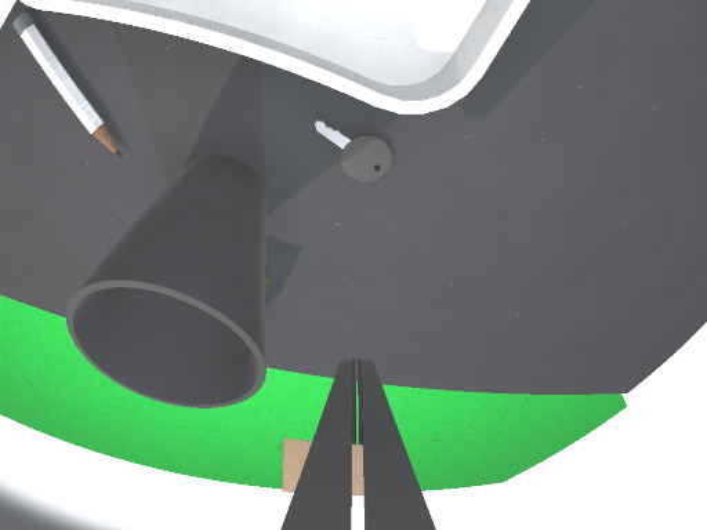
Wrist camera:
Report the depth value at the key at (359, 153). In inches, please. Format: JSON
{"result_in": 7}
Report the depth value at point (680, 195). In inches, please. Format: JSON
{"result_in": 8}
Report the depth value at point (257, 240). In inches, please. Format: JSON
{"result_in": 6}
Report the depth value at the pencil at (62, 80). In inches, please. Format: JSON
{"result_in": 5}
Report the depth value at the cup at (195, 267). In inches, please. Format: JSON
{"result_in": 4}
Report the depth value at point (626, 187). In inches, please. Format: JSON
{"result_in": 8}
